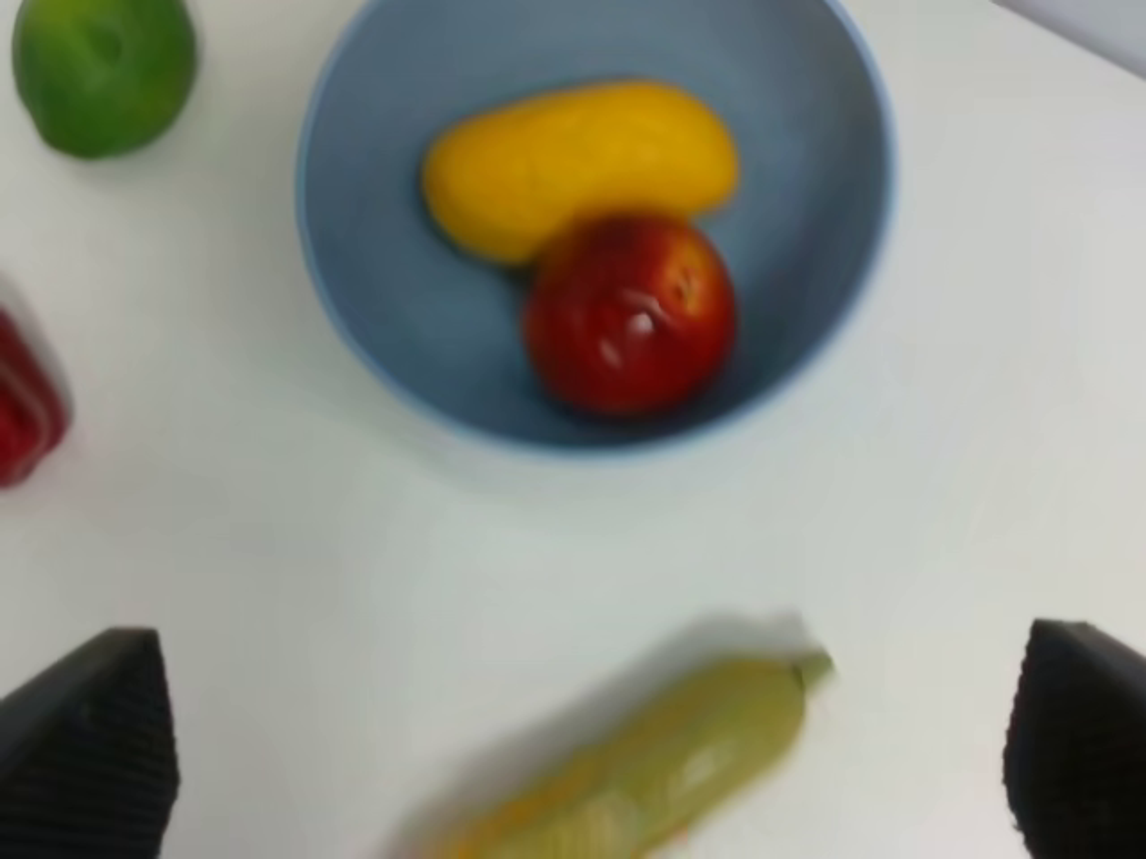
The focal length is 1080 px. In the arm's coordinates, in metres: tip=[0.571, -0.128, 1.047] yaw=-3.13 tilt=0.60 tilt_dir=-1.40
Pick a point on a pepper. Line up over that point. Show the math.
Pepper: at (33, 416)
Going straight down, the gripper lands at: (666, 668)
Offset right in the image ≈ -0.226 m
Offset up in the image ≈ 0.094 m
Image right, in the arm's axes = (cos(yaw), sin(yaw)) = (cos(-3.13), sin(-3.13)) = (-1.000, -0.012)
Image up, in the arm's axes = (-sin(yaw), cos(yaw)) = (0.012, -1.000)
Move = offset right · image right + offset up · image up = -0.226 · (-1.000, -0.012) + 0.094 · (0.012, -1.000) = (0.227, -0.091) m
New position = tip + move = (0.571, -0.128) + (0.227, -0.091) = (0.798, -0.219) m
Distance to move = √(0.227² + (-0.091)²) = 0.245 m
Lined up already (within 0.02 m)? 0.245 ≥ 0.02, so no
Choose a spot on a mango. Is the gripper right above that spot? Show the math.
Mango: at (534, 165)
Going straight down, the gripper lands at: (666, 668)
Offset right in the image ≈ -0.040 m
Offset up in the image ≈ 0.172 m
Image right, in the arm's axes = (cos(yaw), sin(yaw)) = (cos(-3.13), sin(-3.13)) = (-1.000, -0.012)
Image up, in the arm's axes = (-sin(yaw), cos(yaw)) = (0.012, -1.000)
Move = offset right · image right + offset up · image up = -0.040 · (-1.000, -0.012) + 0.172 · (0.012, -1.000) = (0.042, -0.172) m
New position = tip + move = (0.571, -0.128) + (0.042, -0.172) = (0.613, -0.300) m
Distance to move = √(0.042² + (-0.172)²) = 0.177 m
Lined up (within 0.02 m)? 0.177 ≥ 0.02, so no
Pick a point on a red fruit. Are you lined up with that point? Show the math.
Red fruit: at (631, 312)
Going straight down, the gripper lands at: (666, 668)
Offset right in the image ≈ -0.007 m
Offset up in the image ≈ 0.116 m
Image right, in the arm's axes = (cos(yaw), sin(yaw)) = (cos(-3.13), sin(-3.13)) = (-1.000, -0.012)
Image up, in the arm's axes = (-sin(yaw), cos(yaw)) = (0.012, -1.000)
Move = offset right · image right + offset up · image up = -0.007 · (-1.000, -0.012) + 0.116 · (0.012, -1.000) = (0.008, -0.116) m
New position = tip + move = (0.571, -0.128) + (0.008, -0.116) = (0.579, -0.244) m
Distance to move = √(0.008² + (-0.116)²) = 0.116 m
Lined up (within 0.02 m)? 0.116 ≥ 0.02, so no
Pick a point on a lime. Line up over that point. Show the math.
Lime: at (104, 67)
Going straight down, the gripper lands at: (666, 668)
Offset right in the image ≈ -0.195 m
Offset up in the image ≈ 0.216 m
Image right, in the arm's axes = (cos(yaw), sin(yaw)) = (cos(-3.13), sin(-3.13)) = (-1.000, -0.012)
Image up, in the arm's axes = (-sin(yaw), cos(yaw)) = (0.012, -1.000)
Move = offset right · image right + offset up · image up = -0.195 · (-1.000, -0.012) + 0.216 · (0.012, -1.000) = (0.198, -0.214) m
New position = tip + move = (0.571, -0.128) + (0.198, -0.214) = (0.769, -0.342) m
Distance to move = √(0.198² + (-0.214)²) = 0.292 m
Lined up already (within 0.02 m)? 0.292 ≥ 0.02, so no
